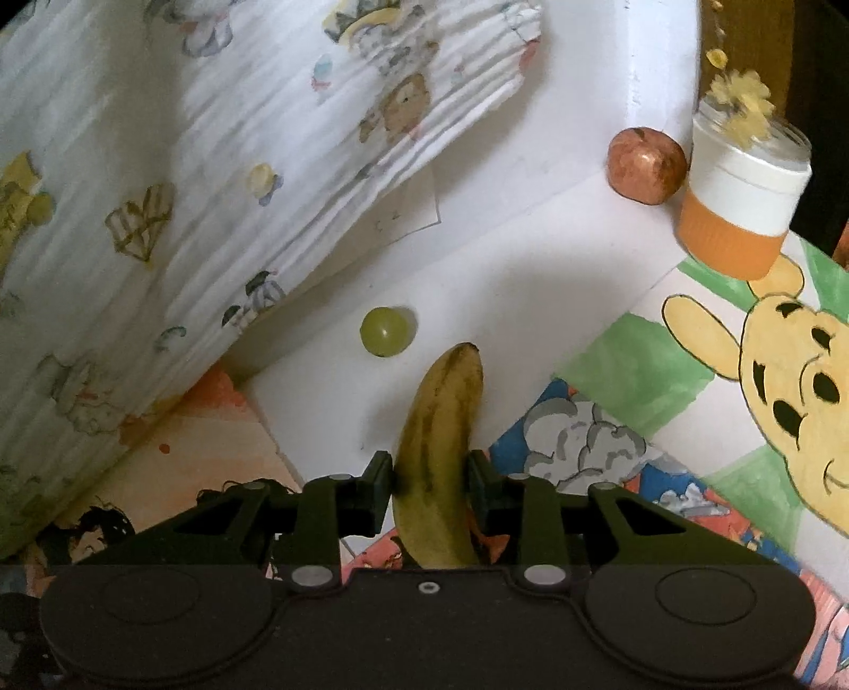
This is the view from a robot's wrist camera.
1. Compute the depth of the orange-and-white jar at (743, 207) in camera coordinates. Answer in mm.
159 millimetres
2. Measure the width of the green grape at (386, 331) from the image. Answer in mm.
26 millimetres
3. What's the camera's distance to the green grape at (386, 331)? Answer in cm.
20.3 centimetres
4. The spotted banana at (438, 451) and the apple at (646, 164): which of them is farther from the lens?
the apple
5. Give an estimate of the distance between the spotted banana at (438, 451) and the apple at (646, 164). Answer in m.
0.248 metres
